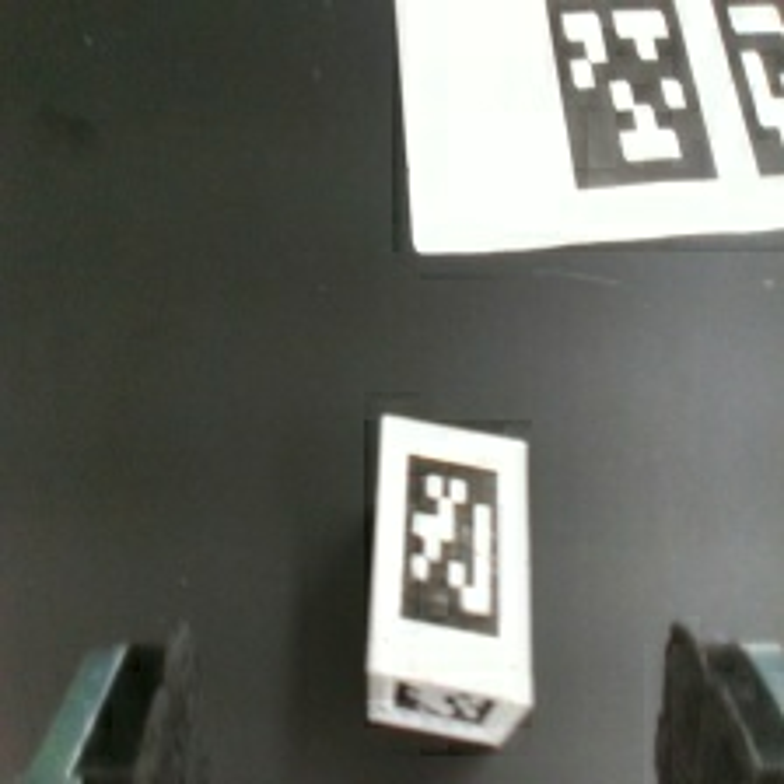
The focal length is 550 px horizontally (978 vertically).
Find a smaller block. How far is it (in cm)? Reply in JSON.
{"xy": [449, 603], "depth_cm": 10.6}
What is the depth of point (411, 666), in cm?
10.2
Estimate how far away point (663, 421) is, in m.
0.15
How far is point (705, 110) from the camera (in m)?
0.18
